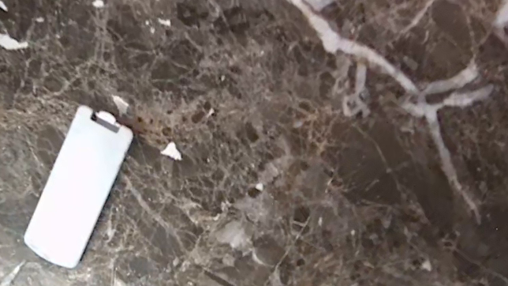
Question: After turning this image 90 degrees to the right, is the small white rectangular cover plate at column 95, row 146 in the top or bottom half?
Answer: top

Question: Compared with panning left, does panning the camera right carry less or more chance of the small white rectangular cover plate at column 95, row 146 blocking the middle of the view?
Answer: less

